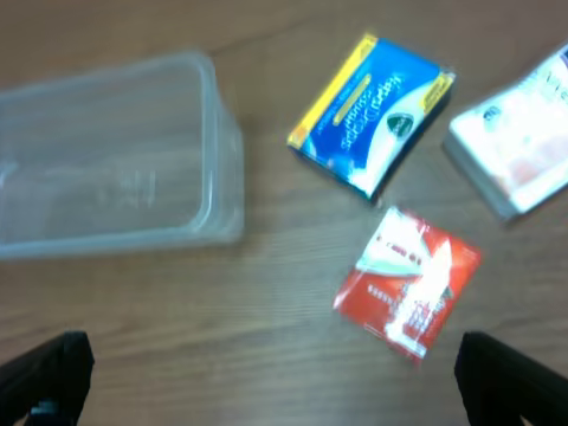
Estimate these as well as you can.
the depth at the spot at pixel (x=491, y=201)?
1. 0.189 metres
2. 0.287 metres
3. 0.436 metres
2
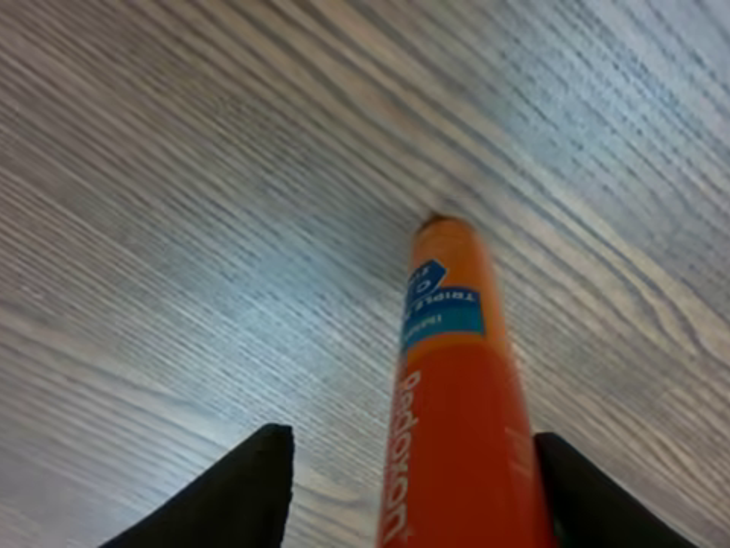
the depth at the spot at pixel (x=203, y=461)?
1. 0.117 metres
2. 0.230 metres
2
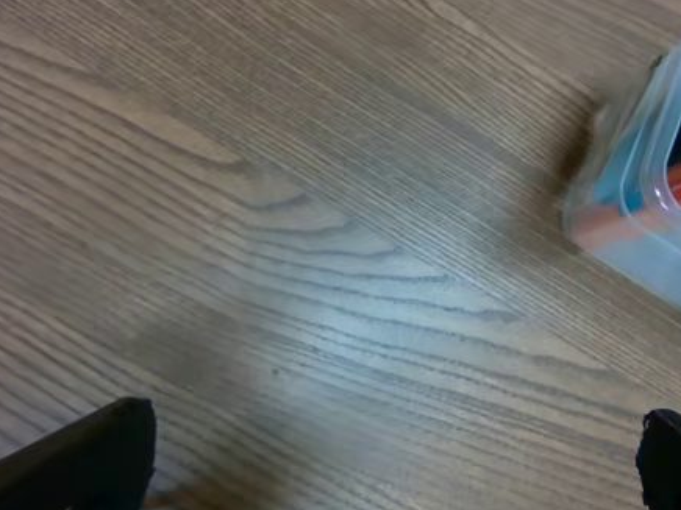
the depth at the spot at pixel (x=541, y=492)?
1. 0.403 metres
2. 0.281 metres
2
